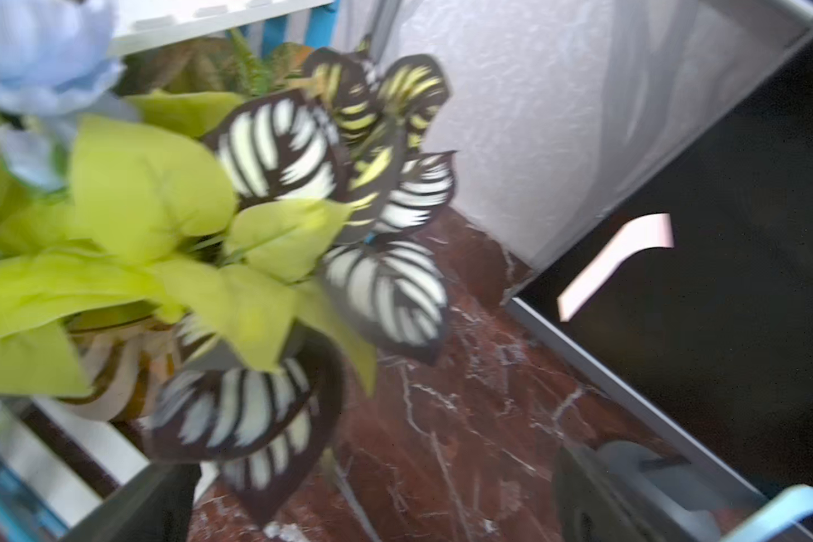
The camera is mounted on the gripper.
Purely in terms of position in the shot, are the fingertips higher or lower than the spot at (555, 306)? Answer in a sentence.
In the shot, the fingertips appear lower than the spot at (555, 306).

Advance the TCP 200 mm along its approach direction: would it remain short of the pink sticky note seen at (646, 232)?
No.

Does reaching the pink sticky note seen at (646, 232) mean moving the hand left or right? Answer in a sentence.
In this image, the pink sticky note seen at (646, 232) sits on the gripper's right.

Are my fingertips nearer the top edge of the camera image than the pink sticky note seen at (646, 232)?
No.

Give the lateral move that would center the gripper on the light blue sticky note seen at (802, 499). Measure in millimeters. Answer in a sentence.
The left-right offset of the light blue sticky note seen at (802, 499) with respect to the end effector is 272 mm right.

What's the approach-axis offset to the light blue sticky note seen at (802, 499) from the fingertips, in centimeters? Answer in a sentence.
The forward distance from the fingertips along the gripper's axis to the light blue sticky note seen at (802, 499) is 8.3 cm.

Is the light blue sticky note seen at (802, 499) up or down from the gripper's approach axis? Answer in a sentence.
In the tool frame, the vertical direction toward the light blue sticky note seen at (802, 499) is down.

